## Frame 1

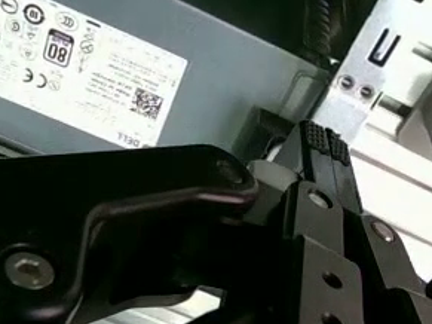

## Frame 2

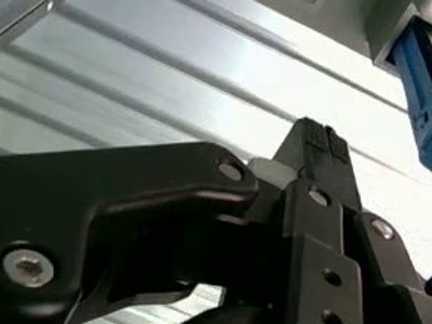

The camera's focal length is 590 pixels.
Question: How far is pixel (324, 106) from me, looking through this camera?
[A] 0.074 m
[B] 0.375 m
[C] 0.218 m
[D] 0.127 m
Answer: [B] 0.375 m

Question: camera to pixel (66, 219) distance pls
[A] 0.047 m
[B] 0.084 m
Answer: [B] 0.084 m

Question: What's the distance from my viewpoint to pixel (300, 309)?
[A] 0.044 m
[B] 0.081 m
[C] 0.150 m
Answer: [B] 0.081 m

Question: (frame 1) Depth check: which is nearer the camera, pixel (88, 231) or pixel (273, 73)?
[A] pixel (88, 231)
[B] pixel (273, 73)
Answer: [A] pixel (88, 231)

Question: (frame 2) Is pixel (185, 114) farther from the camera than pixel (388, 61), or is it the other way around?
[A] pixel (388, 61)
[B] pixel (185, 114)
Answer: [B] pixel (185, 114)

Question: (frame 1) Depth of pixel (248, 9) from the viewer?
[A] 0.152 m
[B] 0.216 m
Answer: [B] 0.216 m

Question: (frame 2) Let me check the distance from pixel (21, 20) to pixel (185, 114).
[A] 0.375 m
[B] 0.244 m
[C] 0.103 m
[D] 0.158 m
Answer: [D] 0.158 m

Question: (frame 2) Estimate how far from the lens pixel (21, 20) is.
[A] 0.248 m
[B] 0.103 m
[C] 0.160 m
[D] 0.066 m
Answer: [A] 0.248 m

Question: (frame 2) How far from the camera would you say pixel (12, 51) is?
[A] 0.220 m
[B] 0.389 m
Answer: [B] 0.389 m

